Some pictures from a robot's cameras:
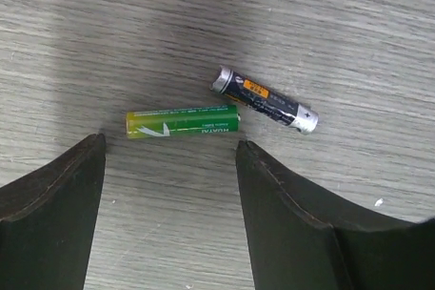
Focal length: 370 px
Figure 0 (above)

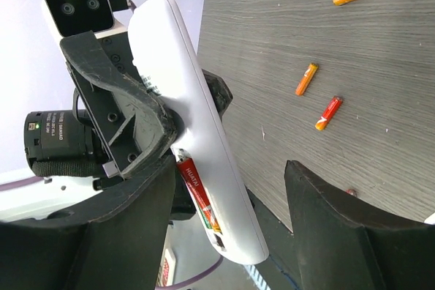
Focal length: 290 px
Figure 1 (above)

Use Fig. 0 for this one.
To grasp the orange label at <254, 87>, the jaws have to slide right.
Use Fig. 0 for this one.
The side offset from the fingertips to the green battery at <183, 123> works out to 0.5 cm right.
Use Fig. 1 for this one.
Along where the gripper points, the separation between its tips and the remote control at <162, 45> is 2.5 cm.
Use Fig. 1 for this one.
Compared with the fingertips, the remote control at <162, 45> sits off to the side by 2.9 cm left.
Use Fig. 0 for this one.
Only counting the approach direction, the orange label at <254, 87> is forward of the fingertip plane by 1.0 cm.
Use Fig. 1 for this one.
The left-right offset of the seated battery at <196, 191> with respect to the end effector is 1.7 cm left.
